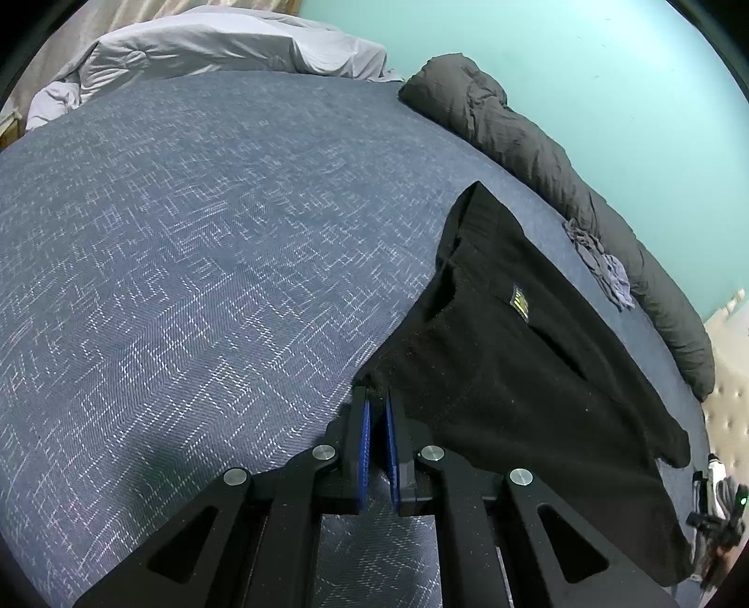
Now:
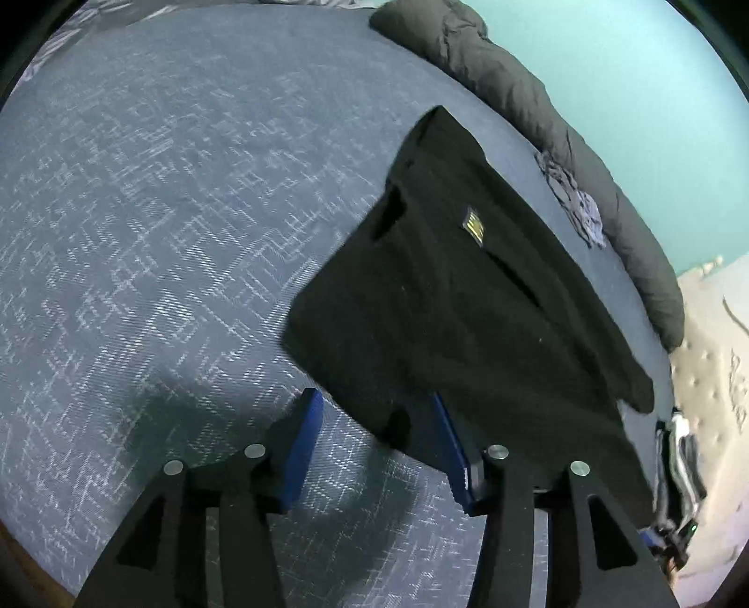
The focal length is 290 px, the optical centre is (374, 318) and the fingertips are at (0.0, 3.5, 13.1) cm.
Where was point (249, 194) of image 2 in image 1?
[306, 268]
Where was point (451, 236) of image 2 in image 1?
[499, 313]
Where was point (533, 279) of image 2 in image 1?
[575, 350]
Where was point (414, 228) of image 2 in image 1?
[464, 307]
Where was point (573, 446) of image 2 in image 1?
[613, 507]
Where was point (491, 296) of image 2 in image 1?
[536, 368]
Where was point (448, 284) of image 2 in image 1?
[497, 362]
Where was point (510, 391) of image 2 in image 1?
[556, 458]
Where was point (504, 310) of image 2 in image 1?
[549, 381]
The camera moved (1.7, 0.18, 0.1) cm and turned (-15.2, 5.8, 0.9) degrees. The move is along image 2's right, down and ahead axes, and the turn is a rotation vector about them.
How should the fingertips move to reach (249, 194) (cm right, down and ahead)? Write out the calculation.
Match in image 1: (306, 268)
Lens distortion: too large to triangulate
Depth ≈ 15.0 cm
Right of the camera ≈ -7.5 cm
Down from the camera ≈ -7.4 cm
From the fingertips = (right, down, depth) - fingertips = (-7.5, -7.4, 15.0) - (0.0, 3.5, 13.1) = (-7.5, -10.9, 1.9) cm
Would the fingertips close on that exact spot? no
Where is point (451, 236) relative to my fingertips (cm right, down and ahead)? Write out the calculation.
Match in image 1: (499, 313)
Lens distortion: too large to triangulate
Depth ≈ 23.0 cm
Right of the camera ≈ 6.4 cm
Down from the camera ≈ -6.9 cm
From the fingertips = (right, down, depth) - fingertips = (6.4, -6.9, 23.0) - (0.0, 3.5, 13.1) = (6.4, -10.4, 9.9) cm
Would the fingertips close on that exact spot? no
